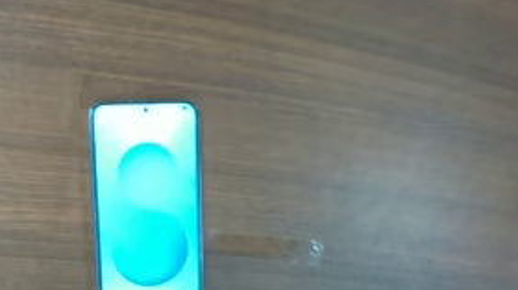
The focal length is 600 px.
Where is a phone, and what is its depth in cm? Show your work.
Position in the image: (147, 189)
Edges: (94, 214), (200, 212)
Span in pixels = √((200 - 94)² + (214 - 212)²) = 106 px
True span ≈ 6.9 cm
Depth = focal length × true span / span in pixels = 600 × 6.9 / 106 = 39.1 cm
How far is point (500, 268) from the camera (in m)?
0.50
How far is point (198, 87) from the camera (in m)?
0.40
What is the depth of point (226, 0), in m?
0.40
